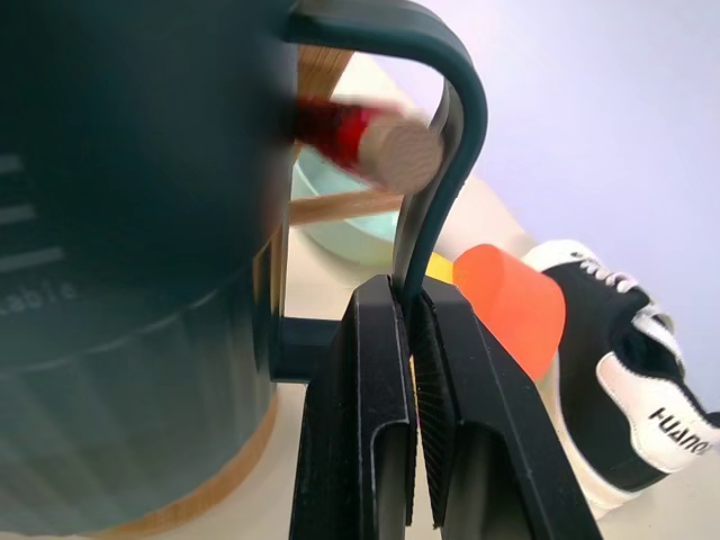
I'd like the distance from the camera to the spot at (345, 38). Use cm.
The depth is 5.7 centimetres.
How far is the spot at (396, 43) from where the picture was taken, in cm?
Around 5.7 centimetres.
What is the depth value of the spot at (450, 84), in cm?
Roughly 6.1 centimetres.
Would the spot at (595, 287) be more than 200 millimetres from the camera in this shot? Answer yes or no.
yes
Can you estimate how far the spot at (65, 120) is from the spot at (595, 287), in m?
0.318 metres or so.
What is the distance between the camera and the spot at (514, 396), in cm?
I'd say 6.2 centimetres.
